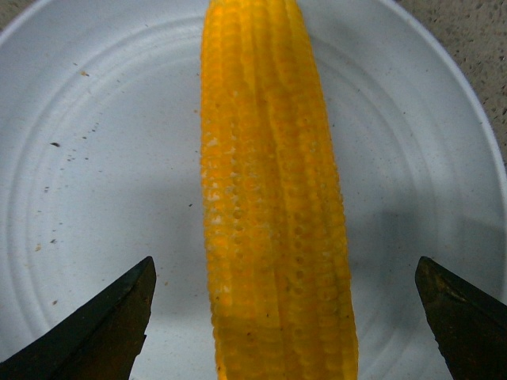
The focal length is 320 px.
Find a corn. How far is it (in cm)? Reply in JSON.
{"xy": [283, 324], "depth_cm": 9.0}
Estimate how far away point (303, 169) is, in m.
0.10
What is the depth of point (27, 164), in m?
0.14
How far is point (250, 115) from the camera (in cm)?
9.7
